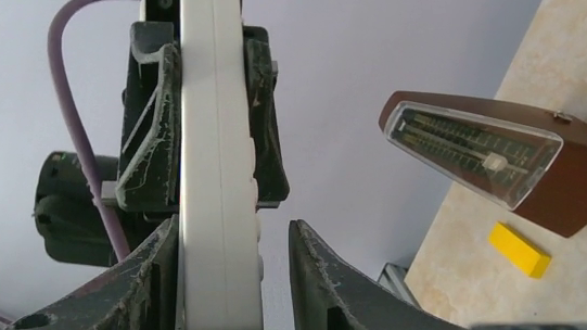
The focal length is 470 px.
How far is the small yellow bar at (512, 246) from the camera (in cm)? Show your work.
Actual span ≈ 7.1 cm
Endpoints: (491, 230), (545, 271)
Span in pixels = √((545 - 491)² + (271 - 230)²) = 68 px
Depth = focal length · actual span / span in pixels = 470 · 7.1 / 68 = 49.1 cm
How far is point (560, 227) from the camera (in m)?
0.429
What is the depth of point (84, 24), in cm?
59.1
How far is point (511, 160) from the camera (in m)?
0.407
